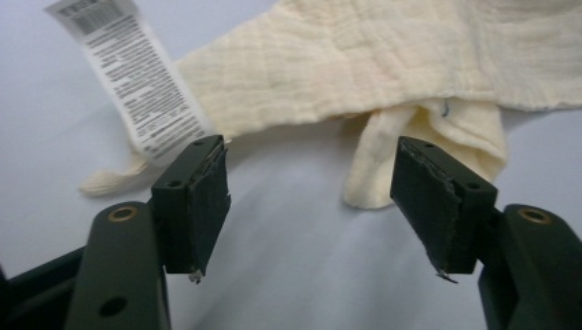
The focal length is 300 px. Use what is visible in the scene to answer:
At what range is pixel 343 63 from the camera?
0.147 meters

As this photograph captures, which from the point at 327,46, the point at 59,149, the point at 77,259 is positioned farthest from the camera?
the point at 327,46

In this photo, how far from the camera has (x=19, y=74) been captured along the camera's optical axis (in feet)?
0.511

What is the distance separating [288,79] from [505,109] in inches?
4.65

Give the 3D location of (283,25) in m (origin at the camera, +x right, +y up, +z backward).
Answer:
(-0.004, 0.079, -0.169)

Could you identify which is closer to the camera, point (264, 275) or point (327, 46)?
point (264, 275)

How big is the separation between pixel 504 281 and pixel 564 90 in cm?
16.2

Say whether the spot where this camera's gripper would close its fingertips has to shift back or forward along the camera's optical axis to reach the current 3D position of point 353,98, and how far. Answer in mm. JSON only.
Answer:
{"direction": "forward", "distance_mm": 21}

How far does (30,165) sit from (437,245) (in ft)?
0.536

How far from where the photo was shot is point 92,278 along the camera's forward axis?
5.2cm

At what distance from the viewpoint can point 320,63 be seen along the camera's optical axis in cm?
14.8

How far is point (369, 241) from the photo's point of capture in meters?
0.120

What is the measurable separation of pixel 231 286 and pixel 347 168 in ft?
0.228

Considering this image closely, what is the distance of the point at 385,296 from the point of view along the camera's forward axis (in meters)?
0.111

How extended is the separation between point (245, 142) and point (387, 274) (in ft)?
0.274

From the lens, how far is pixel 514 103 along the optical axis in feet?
0.514

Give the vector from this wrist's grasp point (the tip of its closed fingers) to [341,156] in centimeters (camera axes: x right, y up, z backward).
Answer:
(1.3, 0.6, -2.8)

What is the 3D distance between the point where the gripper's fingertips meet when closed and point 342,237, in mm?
31

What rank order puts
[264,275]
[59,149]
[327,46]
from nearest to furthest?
[264,275]
[59,149]
[327,46]

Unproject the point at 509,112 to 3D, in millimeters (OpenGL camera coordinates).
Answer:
(116, 28, -157)

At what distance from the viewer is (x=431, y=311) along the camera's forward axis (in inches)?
4.27

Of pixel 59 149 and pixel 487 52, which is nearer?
pixel 59 149

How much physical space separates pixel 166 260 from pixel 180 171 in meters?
0.023

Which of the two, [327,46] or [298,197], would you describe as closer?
[298,197]

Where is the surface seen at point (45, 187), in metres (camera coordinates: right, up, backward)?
(-0.104, -0.010, -0.126)

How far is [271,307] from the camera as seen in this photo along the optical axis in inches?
4.23

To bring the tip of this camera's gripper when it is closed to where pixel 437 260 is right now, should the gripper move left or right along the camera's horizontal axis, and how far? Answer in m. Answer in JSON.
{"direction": "right", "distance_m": 0.029}
